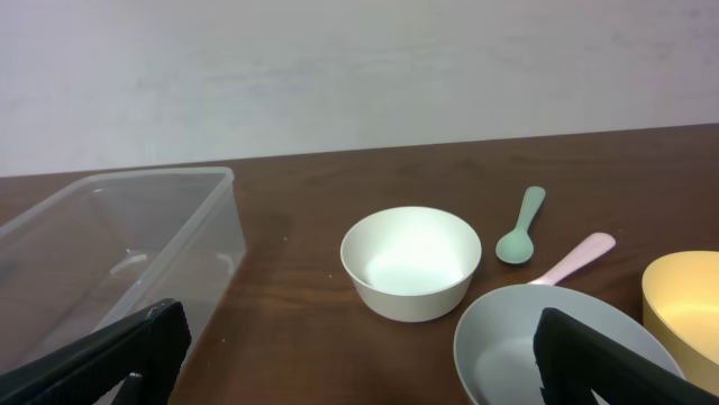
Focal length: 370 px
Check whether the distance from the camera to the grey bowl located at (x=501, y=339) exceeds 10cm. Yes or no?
yes

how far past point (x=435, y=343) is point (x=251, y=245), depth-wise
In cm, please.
13.7cm

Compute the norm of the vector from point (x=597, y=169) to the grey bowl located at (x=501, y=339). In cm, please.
32.1cm

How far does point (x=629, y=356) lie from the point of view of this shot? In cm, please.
6.7cm

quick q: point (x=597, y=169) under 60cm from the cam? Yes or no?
yes

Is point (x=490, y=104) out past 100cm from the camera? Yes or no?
no

